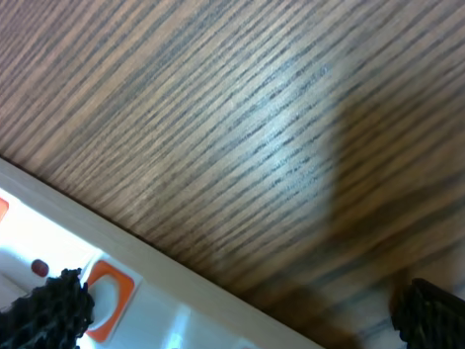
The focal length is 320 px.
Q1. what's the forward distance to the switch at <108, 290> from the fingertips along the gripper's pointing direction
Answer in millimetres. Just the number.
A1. 6

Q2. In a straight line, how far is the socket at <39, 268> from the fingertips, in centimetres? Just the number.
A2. 7.1

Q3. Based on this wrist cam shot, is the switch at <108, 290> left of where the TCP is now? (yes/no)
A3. yes

